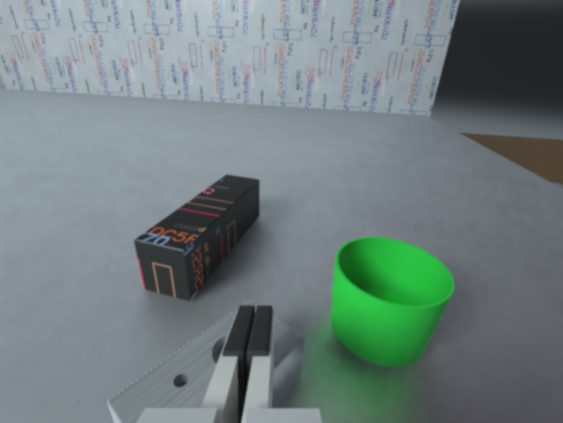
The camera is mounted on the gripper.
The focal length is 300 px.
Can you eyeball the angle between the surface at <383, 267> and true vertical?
3°
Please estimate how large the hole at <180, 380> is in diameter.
0.6 centimetres
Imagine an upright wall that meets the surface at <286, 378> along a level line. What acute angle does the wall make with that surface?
0°
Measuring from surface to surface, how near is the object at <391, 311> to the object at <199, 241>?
8.9 centimetres
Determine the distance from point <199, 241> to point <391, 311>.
12.4 centimetres
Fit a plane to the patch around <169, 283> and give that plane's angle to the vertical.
0°
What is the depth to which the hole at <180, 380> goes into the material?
0.6 centimetres
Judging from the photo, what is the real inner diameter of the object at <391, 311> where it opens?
6.1 centimetres
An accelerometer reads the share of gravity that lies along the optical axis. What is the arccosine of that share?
63°
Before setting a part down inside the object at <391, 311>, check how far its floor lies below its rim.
4.0 centimetres
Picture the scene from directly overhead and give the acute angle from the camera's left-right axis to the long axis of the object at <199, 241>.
73°
